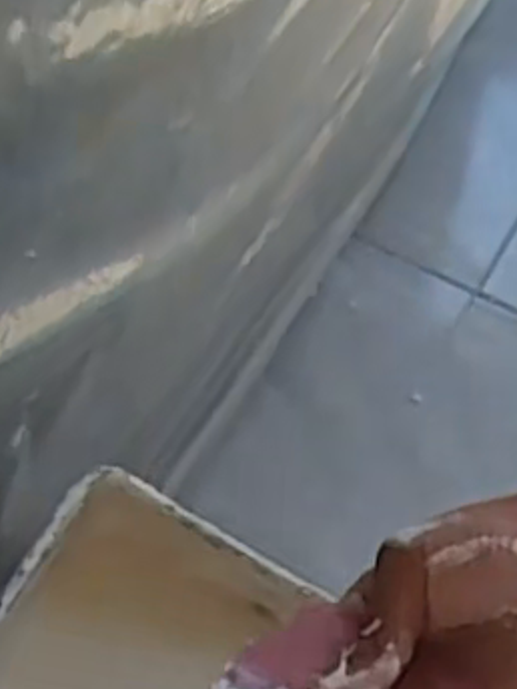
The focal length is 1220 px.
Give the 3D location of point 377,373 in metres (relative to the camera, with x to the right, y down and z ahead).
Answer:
(0.131, 0.032, 1.351)

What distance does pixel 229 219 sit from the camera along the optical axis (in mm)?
965

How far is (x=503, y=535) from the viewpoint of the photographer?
0.451 m

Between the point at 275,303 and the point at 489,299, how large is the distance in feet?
1.043

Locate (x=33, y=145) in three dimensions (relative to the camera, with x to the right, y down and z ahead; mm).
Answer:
(-115, -102, 613)

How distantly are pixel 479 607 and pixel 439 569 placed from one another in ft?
0.075

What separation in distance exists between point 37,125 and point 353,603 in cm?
28.6

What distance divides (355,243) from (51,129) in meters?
0.825

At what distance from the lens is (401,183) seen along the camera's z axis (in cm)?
142.1

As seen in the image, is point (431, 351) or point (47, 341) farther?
point (431, 351)

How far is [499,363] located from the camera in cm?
137.6

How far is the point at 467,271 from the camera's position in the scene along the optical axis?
4.684 ft

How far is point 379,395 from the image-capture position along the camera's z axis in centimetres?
133.8

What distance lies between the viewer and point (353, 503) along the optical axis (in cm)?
127.3

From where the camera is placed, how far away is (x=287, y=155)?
1.095 metres

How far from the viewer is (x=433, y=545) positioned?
0.453m

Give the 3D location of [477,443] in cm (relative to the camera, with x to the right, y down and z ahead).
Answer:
(23.6, 10.6, 132.5)

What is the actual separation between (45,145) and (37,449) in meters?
0.247

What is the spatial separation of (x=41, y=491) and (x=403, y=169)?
747 mm
